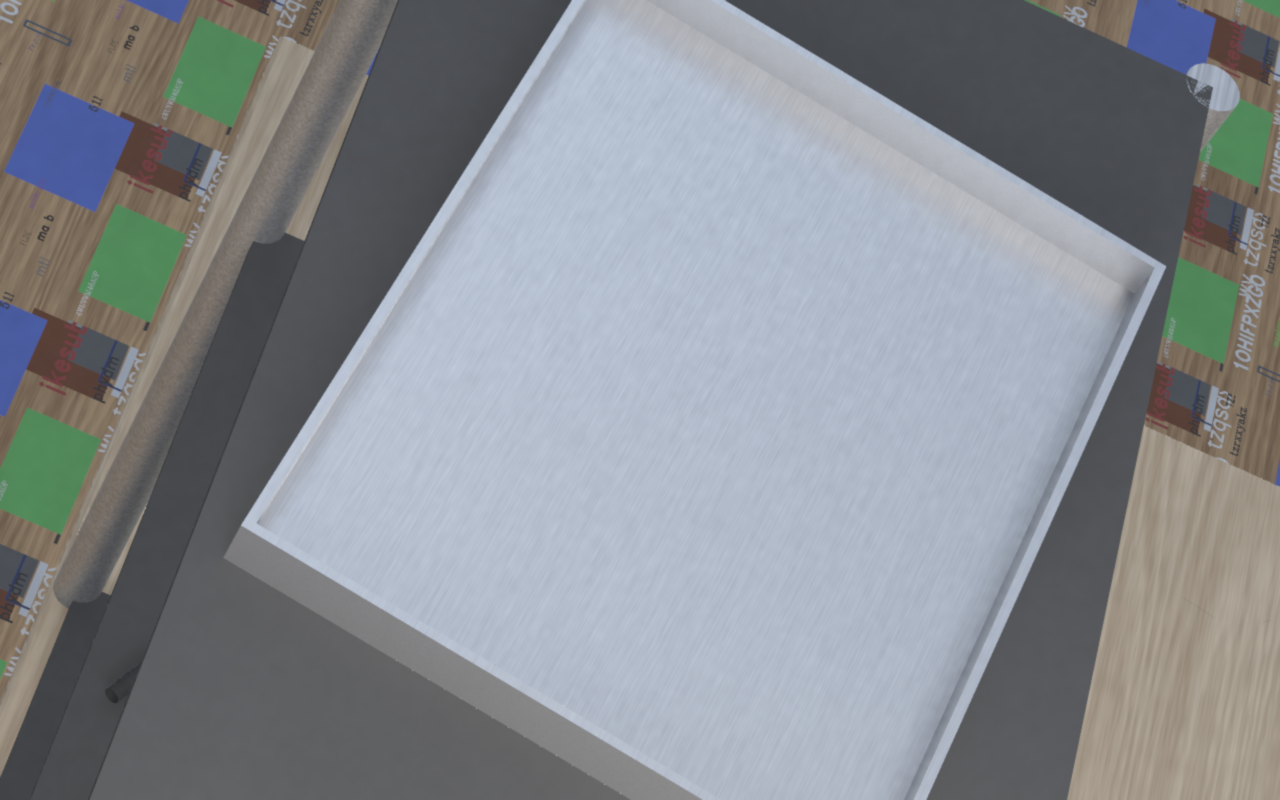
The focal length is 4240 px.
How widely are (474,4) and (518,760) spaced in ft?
0.966

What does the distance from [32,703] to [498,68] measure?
1.917ft

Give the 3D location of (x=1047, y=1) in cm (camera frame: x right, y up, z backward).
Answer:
(34.5, 33.8, -359.1)

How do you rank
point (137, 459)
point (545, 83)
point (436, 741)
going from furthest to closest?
point (137, 459)
point (545, 83)
point (436, 741)

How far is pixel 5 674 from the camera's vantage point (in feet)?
9.376

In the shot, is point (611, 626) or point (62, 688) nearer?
point (611, 626)

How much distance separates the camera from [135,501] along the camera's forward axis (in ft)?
6.173

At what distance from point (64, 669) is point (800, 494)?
0.642 meters

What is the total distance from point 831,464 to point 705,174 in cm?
11.7

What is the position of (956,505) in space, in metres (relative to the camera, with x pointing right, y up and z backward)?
(0.104, -0.035, -1.394)

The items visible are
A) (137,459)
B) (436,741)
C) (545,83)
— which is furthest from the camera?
(137,459)

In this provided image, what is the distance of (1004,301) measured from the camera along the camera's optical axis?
1.453 metres

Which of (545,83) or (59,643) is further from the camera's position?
(59,643)

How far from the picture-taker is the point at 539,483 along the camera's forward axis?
1.337 m

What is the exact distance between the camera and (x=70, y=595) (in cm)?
194.5

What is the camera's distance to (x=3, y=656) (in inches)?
112.80

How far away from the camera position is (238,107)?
3.205 m

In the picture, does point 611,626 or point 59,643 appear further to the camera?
point 59,643

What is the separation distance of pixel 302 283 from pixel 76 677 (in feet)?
2.021

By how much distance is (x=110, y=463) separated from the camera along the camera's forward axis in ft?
6.584

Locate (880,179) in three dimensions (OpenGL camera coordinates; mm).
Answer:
(83, 76, -1463)

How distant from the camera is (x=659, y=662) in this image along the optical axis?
1315mm

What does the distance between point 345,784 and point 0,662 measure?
1647 millimetres
